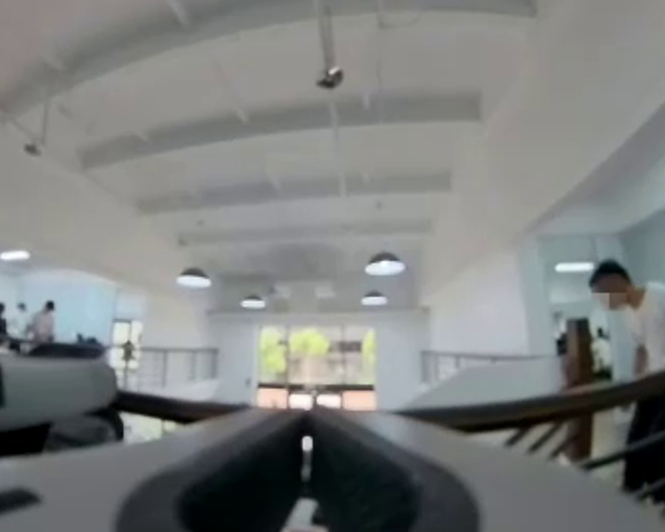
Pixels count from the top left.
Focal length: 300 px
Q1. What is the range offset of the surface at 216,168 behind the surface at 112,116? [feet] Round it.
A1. 4 ft

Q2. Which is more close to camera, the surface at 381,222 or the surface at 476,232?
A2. the surface at 476,232

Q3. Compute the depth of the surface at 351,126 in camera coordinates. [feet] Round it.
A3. 11 ft

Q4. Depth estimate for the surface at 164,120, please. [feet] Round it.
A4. 11 ft

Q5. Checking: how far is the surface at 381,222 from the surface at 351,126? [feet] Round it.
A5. 9 ft

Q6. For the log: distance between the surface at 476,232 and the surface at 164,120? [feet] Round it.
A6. 15 ft

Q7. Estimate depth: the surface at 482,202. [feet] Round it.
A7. 12 ft

